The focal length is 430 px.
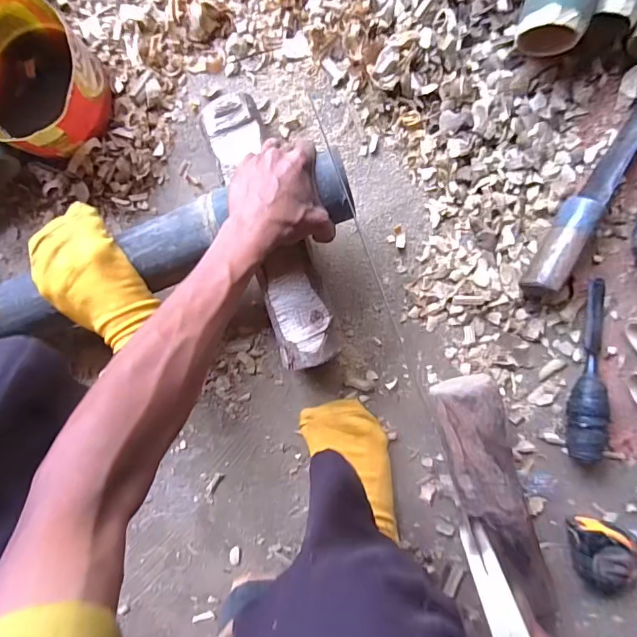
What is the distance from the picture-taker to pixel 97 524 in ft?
0.665

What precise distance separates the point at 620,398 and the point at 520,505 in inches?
6.78

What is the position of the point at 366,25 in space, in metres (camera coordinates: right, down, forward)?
(0.047, -0.321, 0.476)

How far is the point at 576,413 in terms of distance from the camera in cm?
52.2

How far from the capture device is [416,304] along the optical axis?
20.86 inches

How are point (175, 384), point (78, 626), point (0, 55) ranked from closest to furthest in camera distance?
point (78, 626)
point (175, 384)
point (0, 55)

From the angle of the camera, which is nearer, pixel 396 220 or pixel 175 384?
pixel 175 384

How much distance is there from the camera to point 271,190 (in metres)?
0.364

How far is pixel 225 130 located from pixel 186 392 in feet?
1.032

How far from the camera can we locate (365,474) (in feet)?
1.671

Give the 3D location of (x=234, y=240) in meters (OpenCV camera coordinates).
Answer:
(-0.070, -0.063, 0.338)

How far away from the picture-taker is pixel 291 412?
1.768 feet

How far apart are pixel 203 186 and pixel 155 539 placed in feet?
1.513

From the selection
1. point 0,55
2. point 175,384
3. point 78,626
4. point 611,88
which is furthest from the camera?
point 611,88

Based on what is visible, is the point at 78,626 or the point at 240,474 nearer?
the point at 78,626

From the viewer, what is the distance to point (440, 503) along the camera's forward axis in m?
0.554

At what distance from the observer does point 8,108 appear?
0.446 m

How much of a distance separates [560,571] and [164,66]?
2.474 ft

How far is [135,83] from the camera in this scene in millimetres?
473

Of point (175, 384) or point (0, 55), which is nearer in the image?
point (175, 384)

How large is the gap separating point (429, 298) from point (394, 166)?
16.0 centimetres

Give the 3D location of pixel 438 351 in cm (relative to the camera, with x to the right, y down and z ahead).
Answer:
(13.5, 3.9, 53.9)

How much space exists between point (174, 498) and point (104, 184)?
40.7 cm
